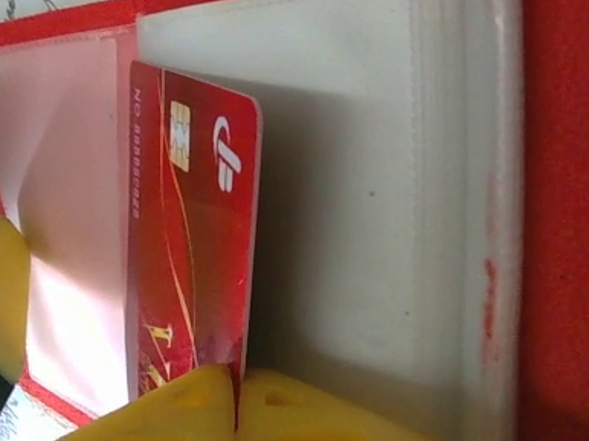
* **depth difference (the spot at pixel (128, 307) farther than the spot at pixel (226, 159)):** 3.9 centimeters
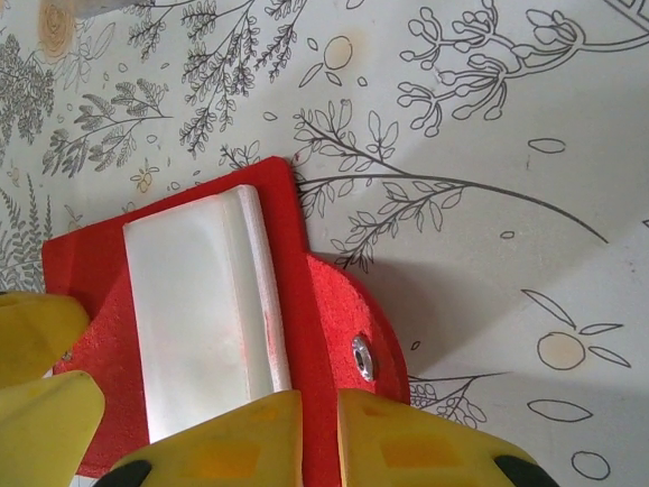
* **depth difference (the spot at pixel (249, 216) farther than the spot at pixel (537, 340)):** 3.7 centimeters
